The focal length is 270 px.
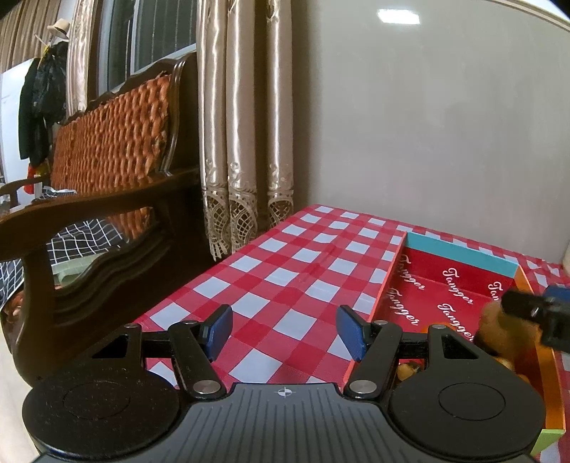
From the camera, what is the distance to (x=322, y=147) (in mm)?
573

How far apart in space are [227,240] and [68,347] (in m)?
0.444

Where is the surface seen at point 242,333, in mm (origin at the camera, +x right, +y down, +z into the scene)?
(-39, 82, 235)

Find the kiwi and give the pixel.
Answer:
(499, 331)

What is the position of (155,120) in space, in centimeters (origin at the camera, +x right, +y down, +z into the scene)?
(-33.7, -32.7, 58.6)

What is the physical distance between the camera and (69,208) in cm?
34.6

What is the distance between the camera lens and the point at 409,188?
0.505 meters

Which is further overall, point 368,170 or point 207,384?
point 368,170

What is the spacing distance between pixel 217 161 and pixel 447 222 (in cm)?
50.2

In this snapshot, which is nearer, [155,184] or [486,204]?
[486,204]

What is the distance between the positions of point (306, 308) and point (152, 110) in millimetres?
655

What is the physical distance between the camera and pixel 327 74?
494mm

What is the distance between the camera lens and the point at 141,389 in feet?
0.177

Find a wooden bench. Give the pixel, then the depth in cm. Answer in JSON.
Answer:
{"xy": [107, 199], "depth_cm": 41.9}

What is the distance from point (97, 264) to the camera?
0.500 m

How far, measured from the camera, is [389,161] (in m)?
0.507

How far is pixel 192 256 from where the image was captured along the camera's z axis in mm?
684

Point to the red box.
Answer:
(388, 281)

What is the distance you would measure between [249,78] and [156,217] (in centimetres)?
40.5

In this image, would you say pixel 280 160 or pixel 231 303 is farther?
pixel 280 160
